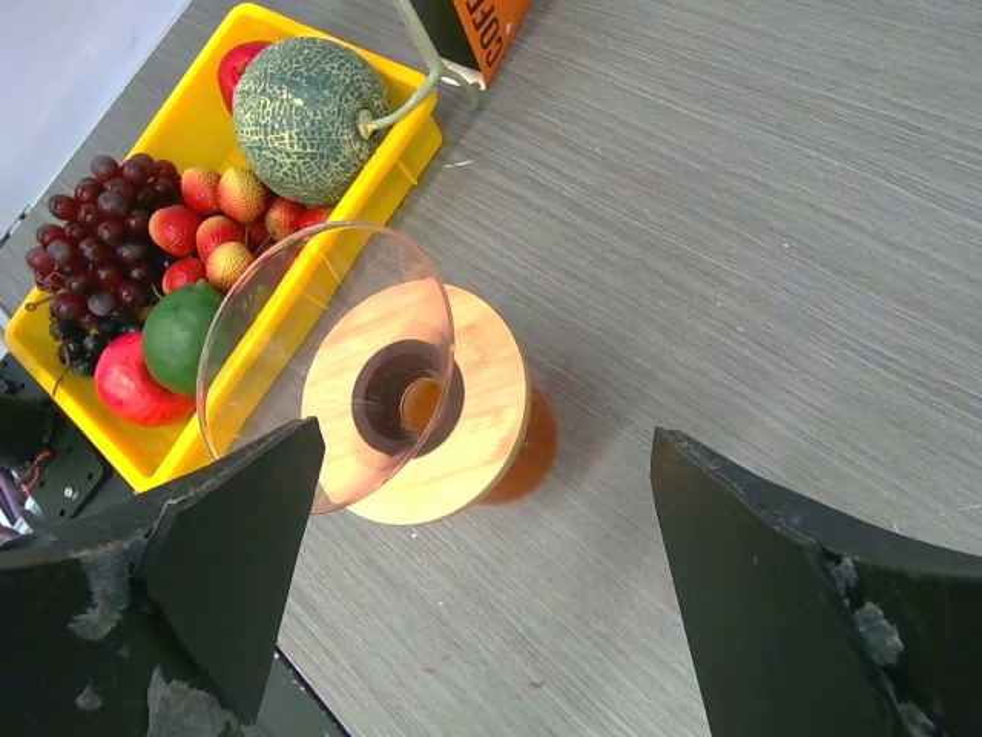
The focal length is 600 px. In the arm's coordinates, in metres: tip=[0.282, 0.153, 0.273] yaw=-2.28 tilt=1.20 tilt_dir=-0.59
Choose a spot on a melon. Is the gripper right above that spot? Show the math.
Melon: pixel (304, 91)
Where the gripper would land: (613, 514)
Offset right in the image: about -0.176 m
Offset up in the image: about 0.274 m
Image right, in the arm's axes = (cos(yaw), sin(yaw)) = (cos(-2.28), sin(-2.28)) = (-0.651, -0.759)
Image up, in the arm's axes = (-sin(yaw), cos(yaw)) = (0.759, -0.651)
Move = offset right * image right + offset up * image up = -0.176 * (-0.651, -0.759) + 0.274 * (0.759, -0.651) = (0.323, -0.045) m
Goal = tip + move = (0.282, 0.153) + (0.323, -0.045) = (0.605, 0.108) m
Distance to move = sqrt(0.323^2 + (-0.045)^2) = 0.326 m
Lined up (within 0.02 m)? 0.326 >= 0.02, so no
